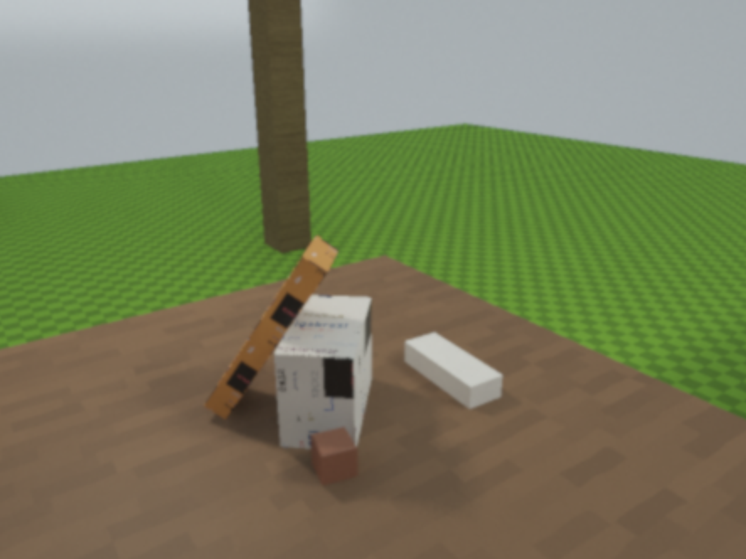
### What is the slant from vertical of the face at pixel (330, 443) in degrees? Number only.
88

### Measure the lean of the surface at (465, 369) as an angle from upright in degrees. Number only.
89

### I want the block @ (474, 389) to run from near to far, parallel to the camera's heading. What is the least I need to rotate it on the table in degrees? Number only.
32

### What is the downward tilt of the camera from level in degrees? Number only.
22

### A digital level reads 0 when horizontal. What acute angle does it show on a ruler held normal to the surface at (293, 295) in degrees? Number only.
0

